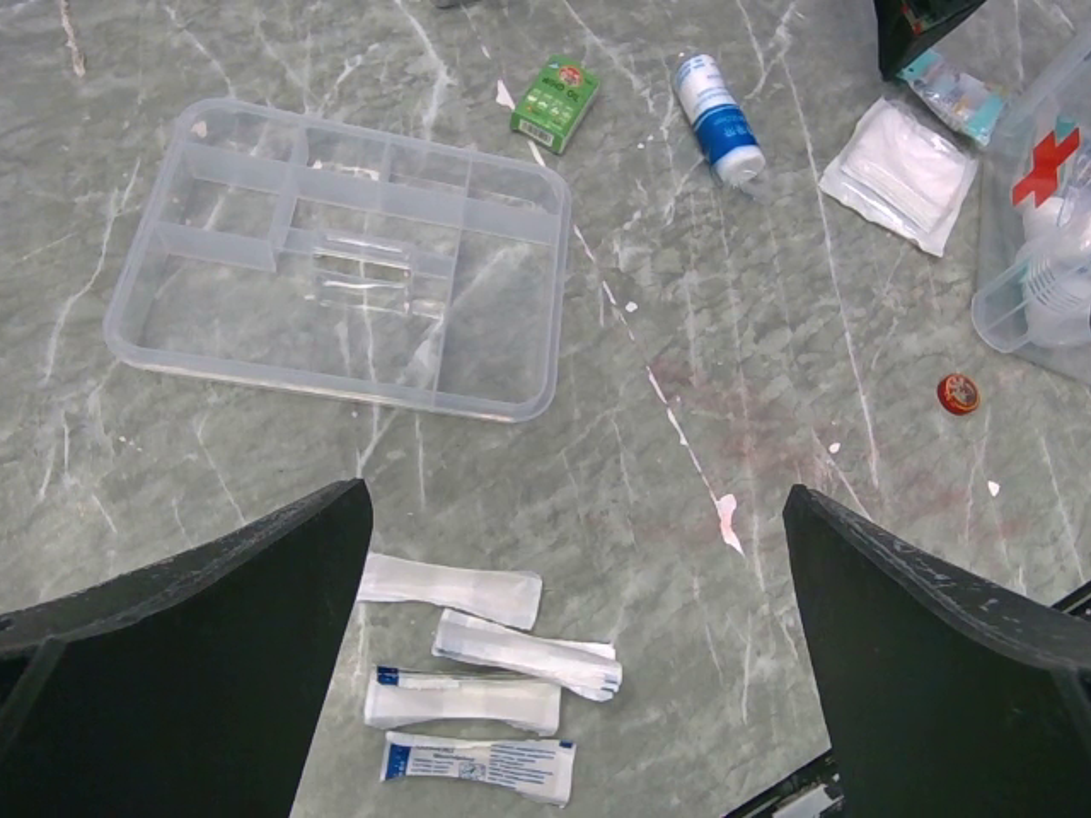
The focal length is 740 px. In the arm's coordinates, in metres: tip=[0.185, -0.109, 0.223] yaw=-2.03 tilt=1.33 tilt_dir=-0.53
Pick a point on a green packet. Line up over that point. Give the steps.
Green packet: at (553, 99)
Where the gripper would land: (476, 635)
Gap right in the image ≈ 0.020 m
Gap up in the image ≈ 0.314 m
Image right, in the arm's axes = (cos(yaw), sin(yaw)) = (cos(-2.03), sin(-2.03)) = (-0.443, -0.896)
Image up, in the arm's axes = (-sin(yaw), cos(yaw)) = (0.896, -0.443)
Move = gap right × image right + gap up × image up = 0.020 × (-0.443, -0.896) + 0.314 × (0.896, -0.443) = (0.272, -0.157) m
New position = tip + move = (0.185, -0.109) + (0.272, -0.157) = (0.457, -0.266) m
Distance to move = √(0.272² + (-0.157)²) = 0.314 m
Lined up already (within 0.02 m)? 0.314 ≥ 0.02, so no
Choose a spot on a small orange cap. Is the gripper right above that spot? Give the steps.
Small orange cap: at (957, 394)
Where the gripper would land: (476, 635)
Gap right in the image ≈ 0.285 m
Gap up in the image ≈ 0.157 m
Image right, in the arm's axes = (cos(yaw), sin(yaw)) = (cos(-2.03), sin(-2.03)) = (-0.443, -0.896)
Image up, in the arm's axes = (-sin(yaw), cos(yaw)) = (0.896, -0.443)
Move = gap right × image right + gap up × image up = 0.285 × (-0.443, -0.896) + 0.157 × (0.896, -0.443) = (0.014, -0.325) m
New position = tip + move = (0.185, -0.109) + (0.014, -0.325) = (0.199, -0.434) m
Distance to move = √(0.014² + (-0.325)²) = 0.325 m
Lined up (within 0.02 m)? 0.325 ≥ 0.02, so no
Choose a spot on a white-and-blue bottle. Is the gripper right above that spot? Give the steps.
White-and-blue bottle: at (718, 116)
Where the gripper would land: (476, 635)
Gap right in the image ≈ 0.123 m
Gap up in the image ≈ 0.317 m
Image right, in the arm's axes = (cos(yaw), sin(yaw)) = (cos(-2.03), sin(-2.03)) = (-0.443, -0.896)
Image up, in the arm's axes = (-sin(yaw), cos(yaw)) = (0.896, -0.443)
Move = gap right × image right + gap up × image up = 0.123 × (-0.443, -0.896) + 0.317 × (0.896, -0.443) = (0.230, -0.251) m
New position = tip + move = (0.185, -0.109) + (0.230, -0.251) = (0.415, -0.360) m
Distance to move = √(0.230² + (-0.251)²) = 0.340 m
Lined up (within 0.02 m)? 0.340 ≥ 0.02, so no
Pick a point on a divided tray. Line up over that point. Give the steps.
Divided tray: at (336, 256)
Where the gripper would land: (476, 635)
Gap right in the image ≈ -0.089 m
Gap up in the image ≈ 0.193 m
Image right, in the arm's axes = (cos(yaw), sin(yaw)) = (cos(-2.03), sin(-2.03)) = (-0.443, -0.896)
Image up, in the arm's axes = (-sin(yaw), cos(yaw)) = (0.896, -0.443)
Move = gap right × image right + gap up × image up = -0.089 × (-0.443, -0.896) + 0.193 × (0.896, -0.443) = (0.212, -0.006) m
New position = tip + move = (0.185, -0.109) + (0.212, -0.006) = (0.397, -0.115) m
Distance to move = √(0.212² + (-0.006)²) = 0.212 m
Lined up already (within 0.02 m)? 0.212 ≥ 0.02, so no
